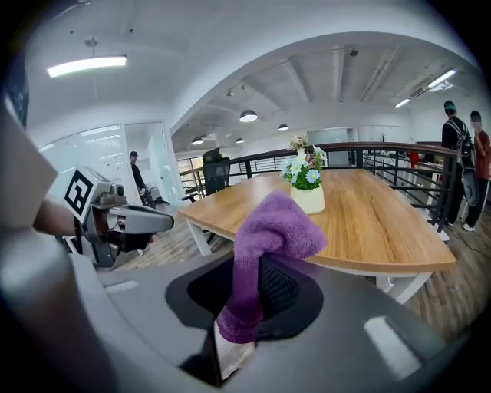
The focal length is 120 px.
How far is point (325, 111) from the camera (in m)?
3.92
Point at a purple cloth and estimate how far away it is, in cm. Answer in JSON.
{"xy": [277, 227], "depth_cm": 9.7}
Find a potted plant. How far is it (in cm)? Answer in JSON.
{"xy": [301, 171], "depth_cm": 32.8}
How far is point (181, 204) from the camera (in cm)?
280.4
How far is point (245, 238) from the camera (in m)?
0.10
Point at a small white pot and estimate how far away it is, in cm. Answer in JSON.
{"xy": [309, 199], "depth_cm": 32.9}
